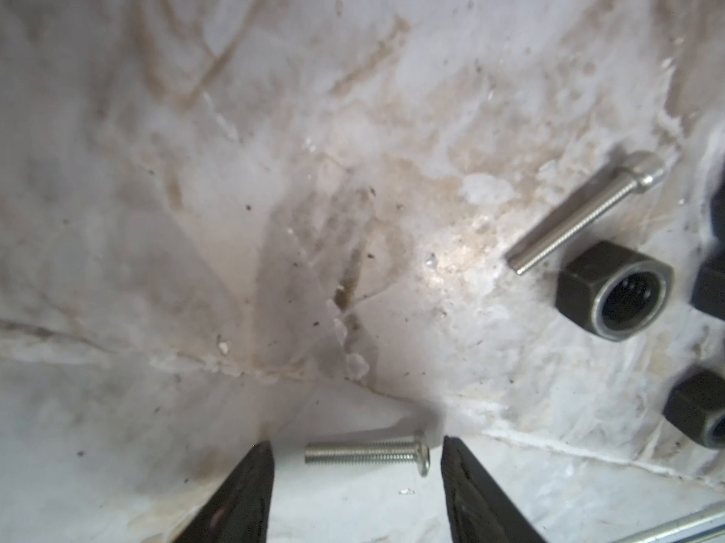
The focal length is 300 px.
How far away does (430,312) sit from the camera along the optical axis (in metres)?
0.083

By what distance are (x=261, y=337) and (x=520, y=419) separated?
3.44 inches

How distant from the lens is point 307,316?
7.9 cm

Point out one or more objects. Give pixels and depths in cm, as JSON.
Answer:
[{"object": "tabletop", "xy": [117, 236], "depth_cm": 6.7}, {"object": "short silver screw", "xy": [366, 455], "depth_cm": 9.5}, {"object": "longer silver screw", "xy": [588, 211], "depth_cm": 7.4}]

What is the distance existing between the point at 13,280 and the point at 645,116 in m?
0.146

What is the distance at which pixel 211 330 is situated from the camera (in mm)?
77

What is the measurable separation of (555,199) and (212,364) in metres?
0.095

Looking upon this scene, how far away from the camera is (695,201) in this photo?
81mm

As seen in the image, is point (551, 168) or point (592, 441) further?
point (592, 441)

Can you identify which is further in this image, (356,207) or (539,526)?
(539,526)

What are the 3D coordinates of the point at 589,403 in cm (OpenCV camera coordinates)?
(7.6, 4.2, 10.2)

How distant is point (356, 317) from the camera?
81 millimetres

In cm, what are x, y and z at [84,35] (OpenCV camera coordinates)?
(-4.9, -3.9, 5.5)

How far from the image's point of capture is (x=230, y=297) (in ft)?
0.245

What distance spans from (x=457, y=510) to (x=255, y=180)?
0.091m

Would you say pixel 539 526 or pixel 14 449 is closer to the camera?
pixel 14 449

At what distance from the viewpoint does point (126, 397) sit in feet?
0.265

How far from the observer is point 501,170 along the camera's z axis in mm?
72
